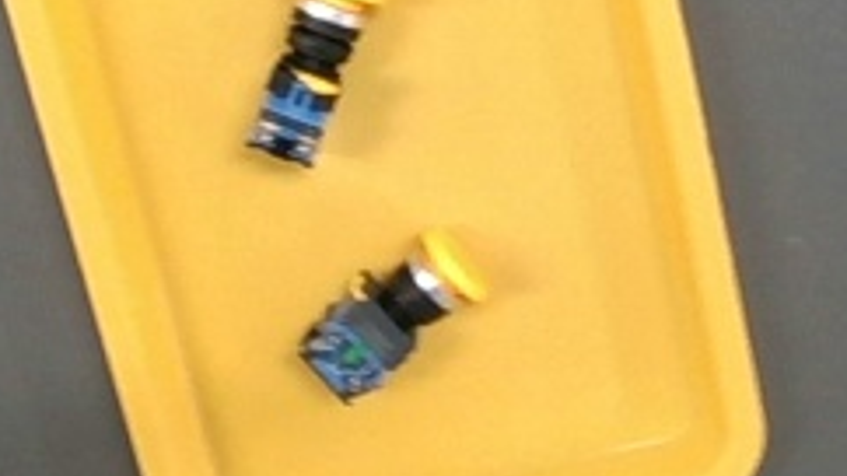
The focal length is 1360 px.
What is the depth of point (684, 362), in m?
0.599
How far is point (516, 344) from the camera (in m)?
0.602
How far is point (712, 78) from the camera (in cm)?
57.9
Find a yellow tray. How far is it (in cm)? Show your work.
Position in the image: (516, 113)
Opposite edges: (81, 258), (699, 104)
Size in pixels = √((699 - 81)² + (258 - 104)²) = 637 px
Physical size ≈ 26.5 cm
Depth = focal length × physical size / size in pixels = 1360 × 26.5 / 637 = 56.6 cm
